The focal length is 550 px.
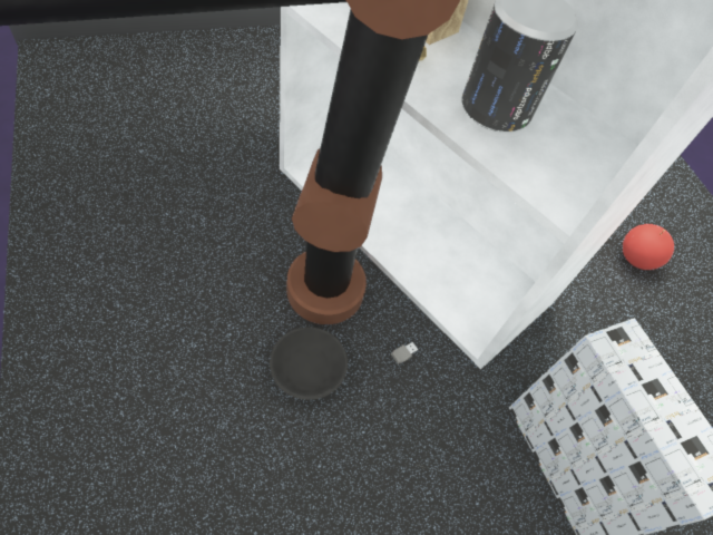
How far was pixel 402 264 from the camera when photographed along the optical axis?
0.766m

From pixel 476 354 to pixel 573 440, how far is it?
165mm

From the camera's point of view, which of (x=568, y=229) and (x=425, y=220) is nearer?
(x=568, y=229)

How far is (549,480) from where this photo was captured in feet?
2.075

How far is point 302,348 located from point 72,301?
0.294 m

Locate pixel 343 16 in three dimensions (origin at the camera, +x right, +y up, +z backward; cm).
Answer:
(-1.4, 28.3, -61.7)

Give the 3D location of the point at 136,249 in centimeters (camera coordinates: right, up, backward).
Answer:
(-29.7, 2.5, -74.0)

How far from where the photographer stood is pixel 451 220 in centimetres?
82.1

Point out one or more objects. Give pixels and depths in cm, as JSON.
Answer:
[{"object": "can", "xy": [517, 61], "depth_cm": 47.3}, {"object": "plug", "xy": [403, 352], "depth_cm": 69.6}, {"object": "box", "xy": [619, 437], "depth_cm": 50.1}]

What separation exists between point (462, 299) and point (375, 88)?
39.5 centimetres

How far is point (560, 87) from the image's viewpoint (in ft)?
1.932

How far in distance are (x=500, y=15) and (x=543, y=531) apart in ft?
1.744

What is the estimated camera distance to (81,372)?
2.099 ft

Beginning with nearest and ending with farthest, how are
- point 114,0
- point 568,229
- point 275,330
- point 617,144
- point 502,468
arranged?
1. point 114,0
2. point 568,229
3. point 617,144
4. point 502,468
5. point 275,330

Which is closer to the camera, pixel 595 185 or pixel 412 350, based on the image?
pixel 595 185

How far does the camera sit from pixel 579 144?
1.796ft

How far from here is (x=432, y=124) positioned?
537 millimetres

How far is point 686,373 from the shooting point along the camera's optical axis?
739 mm
